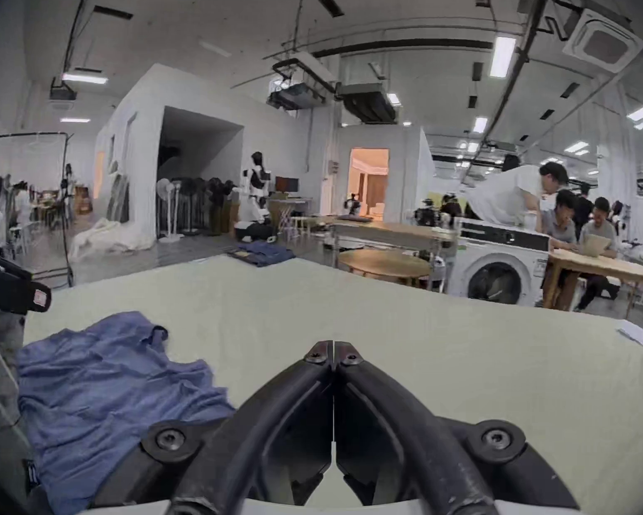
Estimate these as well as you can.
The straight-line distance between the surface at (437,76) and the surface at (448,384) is 7965 mm.
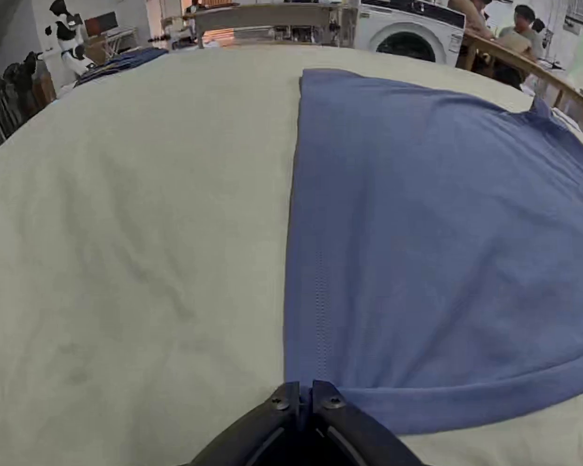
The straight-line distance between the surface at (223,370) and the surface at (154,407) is 40 mm.
